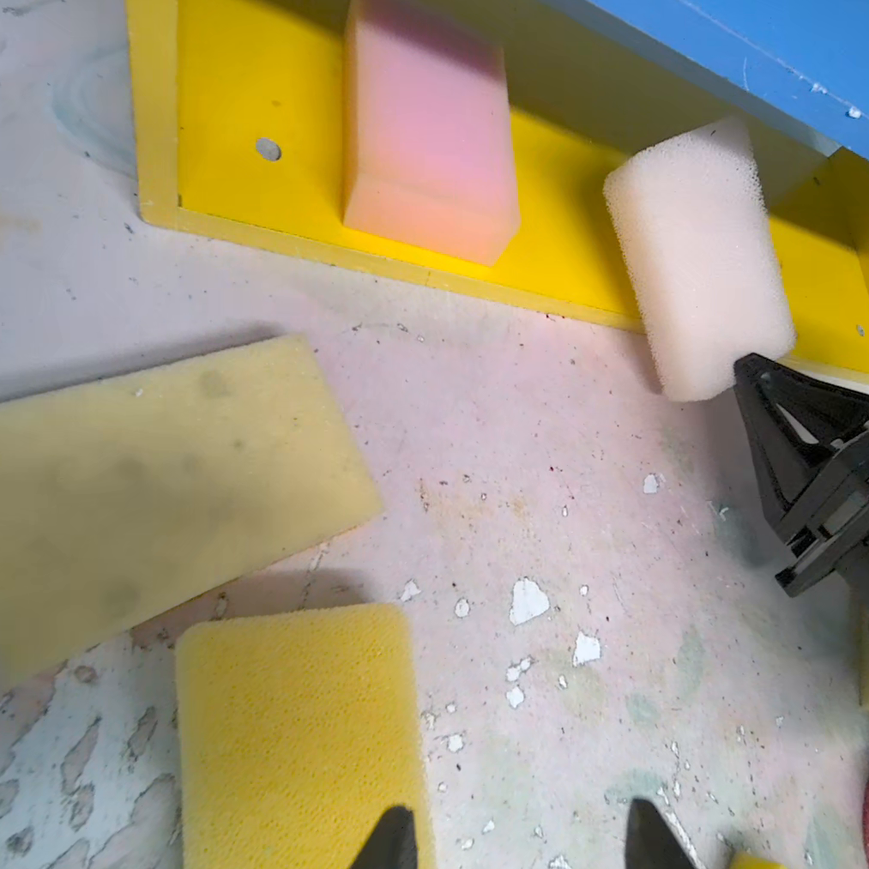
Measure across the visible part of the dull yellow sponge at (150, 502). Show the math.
True size ≈ 6.8 cm
Edges: (95, 381), (194, 596)
Apparent size = √((194 - 95)² + (596 - 381)²) = 237 px
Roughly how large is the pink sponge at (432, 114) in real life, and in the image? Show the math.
True size ≈ 10.0 cm
Edges: (431, 248), (433, 13)
Apparent size = √((433 - 431)² + (248 - 13)²) = 235 px
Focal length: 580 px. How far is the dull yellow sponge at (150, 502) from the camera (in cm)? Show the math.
Distance = focal length × true size / apparent size = 580 × 6.8 / 237 = 16.6 cm
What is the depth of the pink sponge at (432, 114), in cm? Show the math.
Distance = focal length × true size / apparent size = 580 × 10.0 / 235 = 24.7 cm
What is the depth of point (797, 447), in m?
0.250
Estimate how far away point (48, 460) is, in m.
0.166
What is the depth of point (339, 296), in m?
0.247
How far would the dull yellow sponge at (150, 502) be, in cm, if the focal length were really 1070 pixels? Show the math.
Distance = focal length × true size / apparent size = 1070 × 6.8 / 237 = 30.7 cm
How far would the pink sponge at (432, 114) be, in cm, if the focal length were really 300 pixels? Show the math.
Distance = focal length × true size / apparent size = 300 × 10.0 / 235 = 12.8 cm
